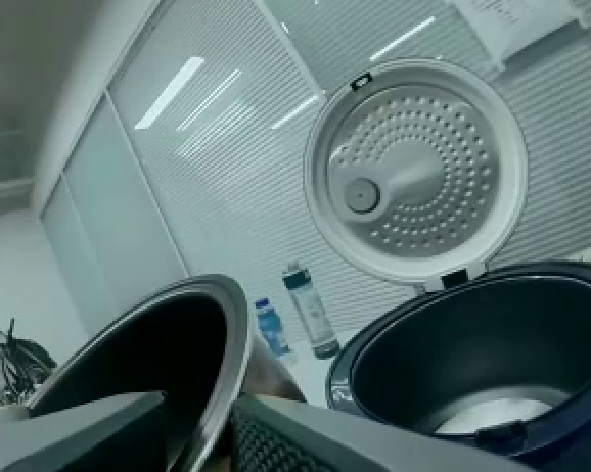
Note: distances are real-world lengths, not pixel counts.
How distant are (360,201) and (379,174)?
0.04 metres

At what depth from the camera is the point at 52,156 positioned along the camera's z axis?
2.11 metres

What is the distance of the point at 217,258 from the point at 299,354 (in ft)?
2.62

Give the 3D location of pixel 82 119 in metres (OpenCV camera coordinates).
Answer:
(-1.460, -0.871, 1.769)

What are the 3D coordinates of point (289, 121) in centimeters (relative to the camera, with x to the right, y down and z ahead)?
(-1.0, -43.5, 116.2)

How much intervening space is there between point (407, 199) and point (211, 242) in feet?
4.09

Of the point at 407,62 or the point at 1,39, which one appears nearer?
the point at 407,62

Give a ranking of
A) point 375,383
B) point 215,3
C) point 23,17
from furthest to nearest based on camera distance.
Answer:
1. point 23,17
2. point 215,3
3. point 375,383

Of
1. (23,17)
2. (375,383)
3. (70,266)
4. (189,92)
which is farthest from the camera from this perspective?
(70,266)

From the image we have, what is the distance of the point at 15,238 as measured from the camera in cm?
243.5

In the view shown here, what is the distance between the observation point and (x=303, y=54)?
1.06 meters

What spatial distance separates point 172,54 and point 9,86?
229.2 cm

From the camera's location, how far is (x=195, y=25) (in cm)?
121.7

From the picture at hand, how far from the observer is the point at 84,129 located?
181.5 centimetres

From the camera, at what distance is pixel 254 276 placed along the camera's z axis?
1.44 m

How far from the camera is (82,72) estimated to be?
5.430 feet

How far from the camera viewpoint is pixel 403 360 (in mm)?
349

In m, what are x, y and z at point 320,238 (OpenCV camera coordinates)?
(0.096, 0.008, 1.236)

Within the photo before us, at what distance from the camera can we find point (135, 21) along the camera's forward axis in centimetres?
134.5

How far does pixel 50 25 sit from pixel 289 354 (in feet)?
9.60

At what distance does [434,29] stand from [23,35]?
3.02m

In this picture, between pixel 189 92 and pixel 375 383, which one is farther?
pixel 189 92

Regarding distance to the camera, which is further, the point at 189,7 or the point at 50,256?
the point at 50,256
